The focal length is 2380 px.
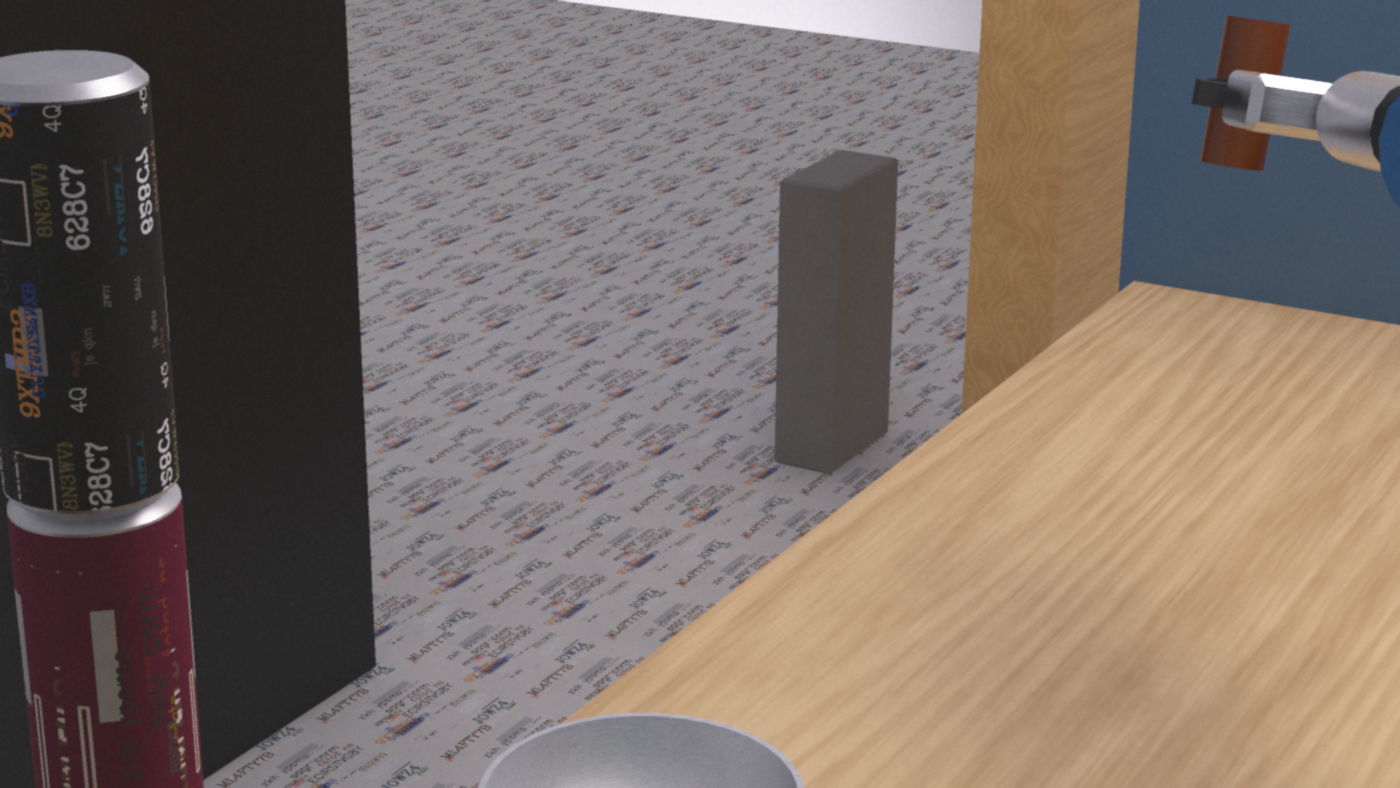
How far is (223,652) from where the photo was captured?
97.76 inches

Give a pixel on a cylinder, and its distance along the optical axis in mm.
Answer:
[1246, 54], 1217 mm

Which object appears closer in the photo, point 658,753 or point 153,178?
point 153,178

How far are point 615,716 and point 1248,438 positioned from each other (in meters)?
0.612

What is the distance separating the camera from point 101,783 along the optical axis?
74.9 cm

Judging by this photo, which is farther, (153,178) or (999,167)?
(999,167)

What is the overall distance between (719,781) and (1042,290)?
1.381 meters

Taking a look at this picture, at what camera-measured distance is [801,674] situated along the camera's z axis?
1.230m

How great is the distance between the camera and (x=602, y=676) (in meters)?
2.725

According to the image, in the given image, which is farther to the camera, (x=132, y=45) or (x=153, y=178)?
(x=132, y=45)

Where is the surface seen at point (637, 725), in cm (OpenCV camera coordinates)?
(-2.9, 15.2, 109.0)

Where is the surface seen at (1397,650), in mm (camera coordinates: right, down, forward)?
(369, 136, 1260)

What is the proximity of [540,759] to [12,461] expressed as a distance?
0.408 meters

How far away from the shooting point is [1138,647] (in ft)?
4.139

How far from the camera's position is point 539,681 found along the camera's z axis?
8.899 feet

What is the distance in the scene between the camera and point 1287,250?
1.780 metres

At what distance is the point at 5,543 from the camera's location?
2.172 metres

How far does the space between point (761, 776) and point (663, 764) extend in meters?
0.051
